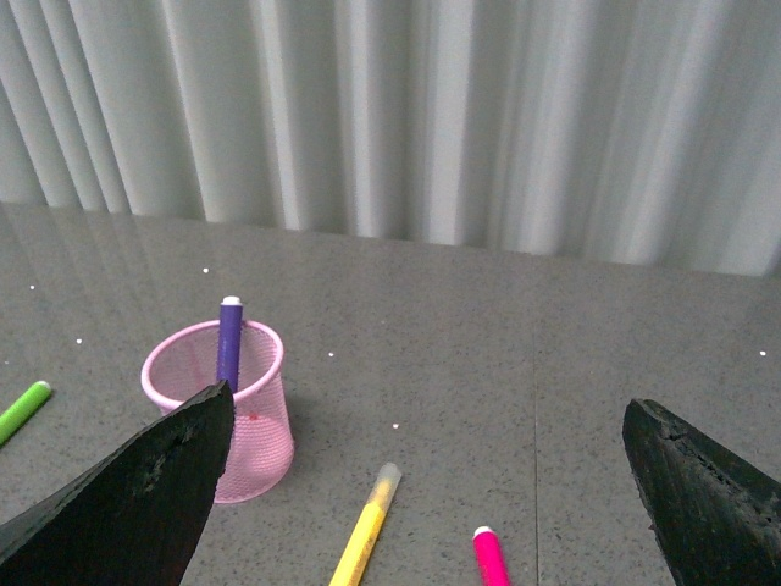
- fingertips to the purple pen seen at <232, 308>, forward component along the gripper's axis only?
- 20.8 cm
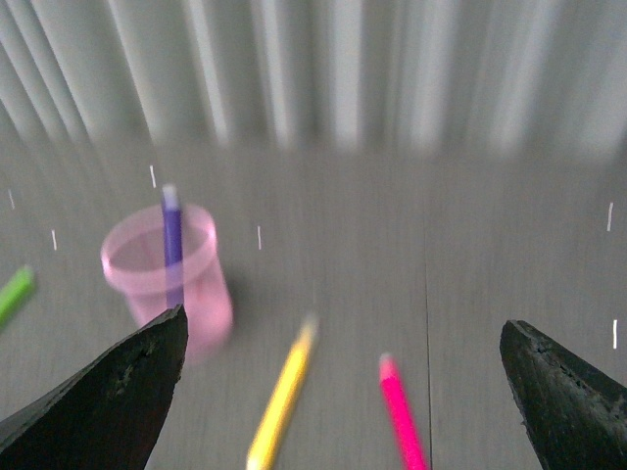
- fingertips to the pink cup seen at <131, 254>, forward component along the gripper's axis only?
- 20.2 cm
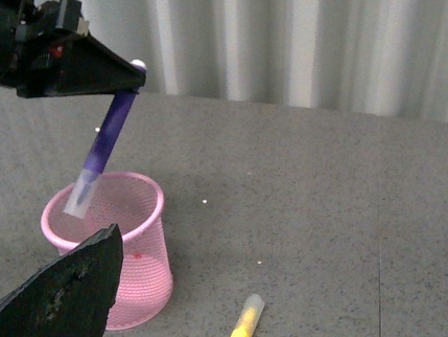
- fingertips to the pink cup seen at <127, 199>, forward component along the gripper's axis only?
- 20.9 cm
